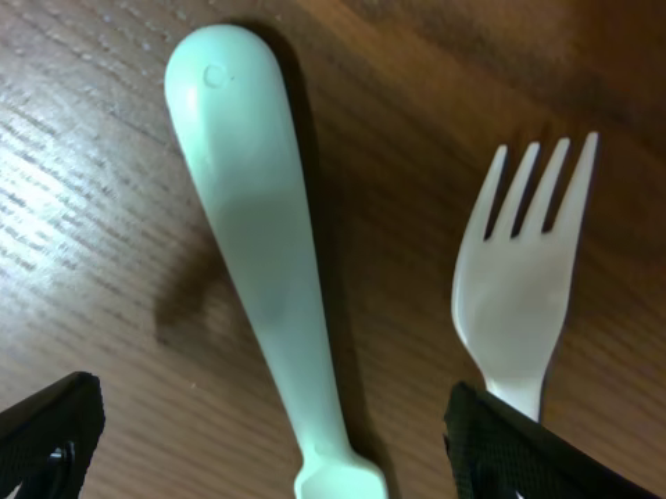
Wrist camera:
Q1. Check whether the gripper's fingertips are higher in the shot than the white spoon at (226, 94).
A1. No.

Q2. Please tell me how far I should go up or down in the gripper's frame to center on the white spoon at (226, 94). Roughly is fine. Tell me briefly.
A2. Around 6 cm up, I think.

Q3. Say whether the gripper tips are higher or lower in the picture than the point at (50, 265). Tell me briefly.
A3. In the picture, the gripper tips appear lower than the point at (50, 265).

